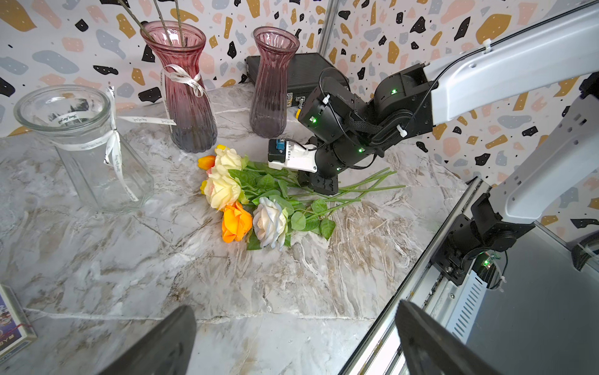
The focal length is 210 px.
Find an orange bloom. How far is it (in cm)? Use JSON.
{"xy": [236, 217], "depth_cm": 37.9}
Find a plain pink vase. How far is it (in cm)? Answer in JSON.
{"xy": [277, 43], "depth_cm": 45.3}
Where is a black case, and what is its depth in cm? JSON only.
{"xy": [306, 64], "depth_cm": 72.5}
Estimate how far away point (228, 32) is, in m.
0.61
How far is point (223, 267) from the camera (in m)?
0.37
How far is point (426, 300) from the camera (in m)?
0.42
